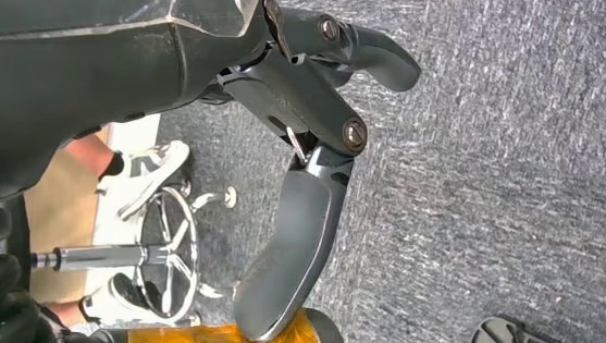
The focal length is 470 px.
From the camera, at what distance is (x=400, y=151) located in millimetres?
706

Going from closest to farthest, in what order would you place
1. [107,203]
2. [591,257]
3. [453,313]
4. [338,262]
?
[591,257] → [453,313] → [338,262] → [107,203]

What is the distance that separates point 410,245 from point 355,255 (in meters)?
0.11

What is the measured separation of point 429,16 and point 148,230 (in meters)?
0.82

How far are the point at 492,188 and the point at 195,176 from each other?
74.5 centimetres

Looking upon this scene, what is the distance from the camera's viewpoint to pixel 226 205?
1039mm

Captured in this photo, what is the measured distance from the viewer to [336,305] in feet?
2.55

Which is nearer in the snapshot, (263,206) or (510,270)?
(510,270)

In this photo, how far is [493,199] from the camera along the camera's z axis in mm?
589

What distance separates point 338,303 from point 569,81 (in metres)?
0.48

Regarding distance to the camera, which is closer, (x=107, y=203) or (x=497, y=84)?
(x=497, y=84)

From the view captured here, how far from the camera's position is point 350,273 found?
2.491 feet

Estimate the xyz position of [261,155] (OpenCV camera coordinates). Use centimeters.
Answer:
(-8.2, -3.2, 96.8)

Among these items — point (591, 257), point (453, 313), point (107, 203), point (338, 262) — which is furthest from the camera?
point (107, 203)

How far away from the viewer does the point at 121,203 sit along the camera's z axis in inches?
41.50

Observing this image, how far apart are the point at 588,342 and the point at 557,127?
0.810ft

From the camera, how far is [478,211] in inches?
23.76

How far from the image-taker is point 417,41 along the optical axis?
2.300 ft

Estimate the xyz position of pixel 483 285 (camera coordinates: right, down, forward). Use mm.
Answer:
(236, 149, 589)

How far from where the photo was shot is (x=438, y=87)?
66.5cm

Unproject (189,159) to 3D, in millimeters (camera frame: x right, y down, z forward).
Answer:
(-275, -28, 1173)

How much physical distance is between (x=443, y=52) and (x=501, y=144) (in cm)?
16.4

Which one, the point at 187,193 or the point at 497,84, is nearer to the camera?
the point at 497,84
